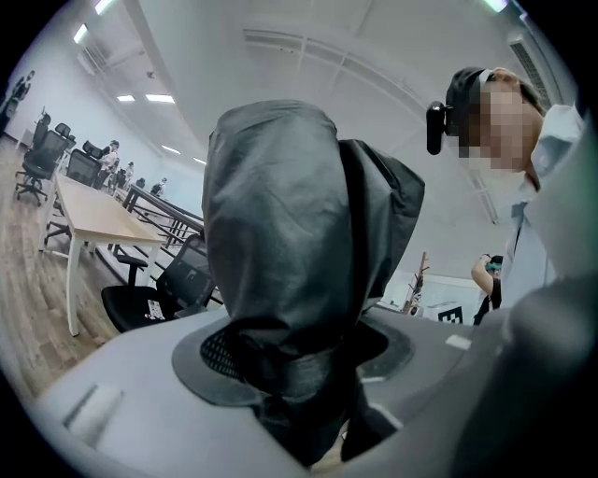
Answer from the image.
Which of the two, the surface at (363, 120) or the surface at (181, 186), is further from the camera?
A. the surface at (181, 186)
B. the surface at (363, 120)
A. the surface at (181, 186)
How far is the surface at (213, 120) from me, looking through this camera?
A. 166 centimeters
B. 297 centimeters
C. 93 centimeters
A. 166 centimeters
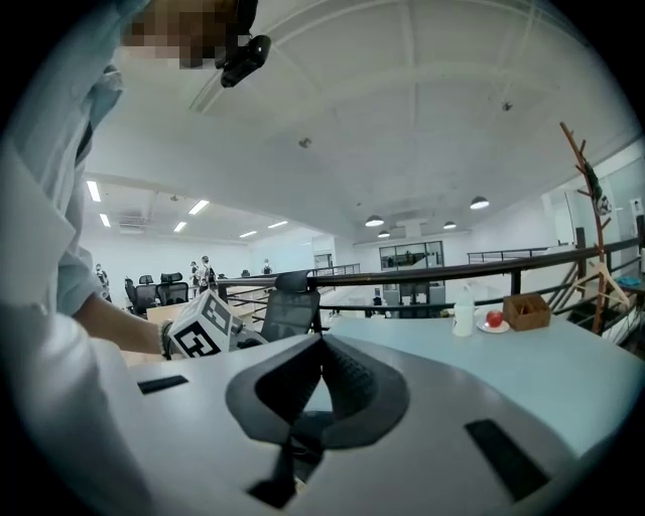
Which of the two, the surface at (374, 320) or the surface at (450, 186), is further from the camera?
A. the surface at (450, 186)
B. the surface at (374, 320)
A. the surface at (450, 186)
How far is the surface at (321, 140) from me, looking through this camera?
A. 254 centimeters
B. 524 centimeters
A. 254 centimeters
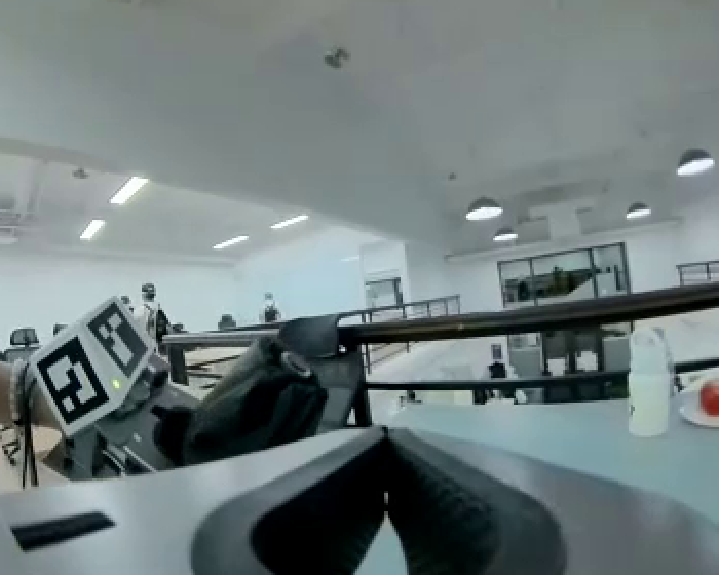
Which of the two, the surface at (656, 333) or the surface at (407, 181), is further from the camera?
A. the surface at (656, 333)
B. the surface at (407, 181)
B. the surface at (407, 181)
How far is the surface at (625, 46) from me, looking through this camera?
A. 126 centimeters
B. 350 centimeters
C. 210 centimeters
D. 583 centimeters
C. 210 centimeters
